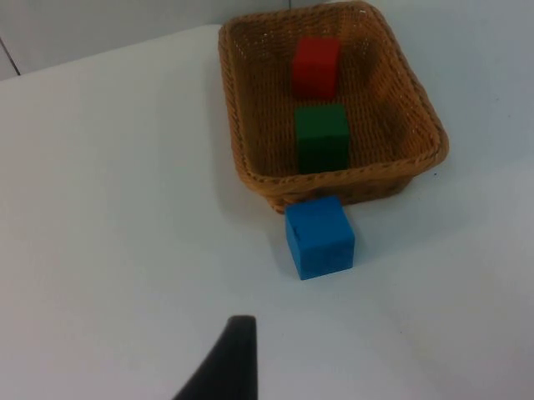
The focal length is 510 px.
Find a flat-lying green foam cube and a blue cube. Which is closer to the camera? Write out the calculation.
Flat-lying green foam cube: pixel (321, 125), depth ≈ 49.5 cm
Blue cube: pixel (319, 233), depth ≈ 43.0 cm
Comparison: 43.0 < 49.5
Closer: blue cube
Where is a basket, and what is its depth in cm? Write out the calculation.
Pixel: (399, 141)
Opposite edges: (229, 118), (424, 91)
Span in pixels = √((424 - 229)² + (118 - 91)²) = 197 px
Actual span ≈ 19.8 cm
Distance = focal length × actual span / span in pixels = 510 × 19.8 / 197 = 51.3 cm
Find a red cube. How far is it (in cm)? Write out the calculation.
Pixel: (315, 62)
Opposite edges: (314, 97), (317, 37)
Span in pixels = √((317 - 314)² + (97 - 37)²) = 60 px
Actual span ≈ 6.7 cm
Distance = focal length × actual span / span in pixels = 510 × 6.7 / 60 = 57.0 cm
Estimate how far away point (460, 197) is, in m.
0.507
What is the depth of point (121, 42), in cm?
71.1
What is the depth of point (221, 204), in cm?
52.2
